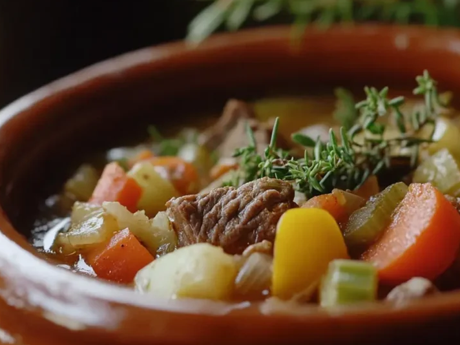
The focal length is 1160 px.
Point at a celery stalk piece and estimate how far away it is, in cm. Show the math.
Position in the image: (373, 215)
Endpoints: (347, 244), (404, 183)
Apparent span = √((404 − 347)² + (244 − 183)²) = 83 px
Real span ≈ 2.1 cm
Depth = focal length × real span / apparent span = 1160 × 2.1 / 83 = 29.3 cm
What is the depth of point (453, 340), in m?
0.235
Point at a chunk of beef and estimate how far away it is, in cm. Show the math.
Position in the image: (231, 214)
Endpoints: (173, 225), (293, 203)
Apparent span = √((293 − 173)² + (225 − 203)²) = 122 px
Real span ≈ 3.0 cm
Depth = focal length × real span / apparent span = 1160 × 3.0 / 122 = 28.5 cm
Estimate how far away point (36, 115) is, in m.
0.355
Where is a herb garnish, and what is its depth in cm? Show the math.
Position in the image: (350, 146)
Endpoints: (233, 183), (444, 106)
Apparent span = √((444 − 233)² + (183 − 106)²) = 225 px
Real span ≈ 6.1 cm
Depth = focal length × real span / apparent span = 1160 × 6.1 / 225 = 31.4 cm
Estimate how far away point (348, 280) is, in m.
0.257
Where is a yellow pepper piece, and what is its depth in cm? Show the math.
Position in the image: (304, 250)
Endpoints: (280, 298), (324, 210)
Apparent span = √((324 − 280)² + (298 − 210)²) = 98 px
Real span ≈ 2.3 cm
Depth = focal length × real span / apparent span = 1160 × 2.3 / 98 = 27.2 cm
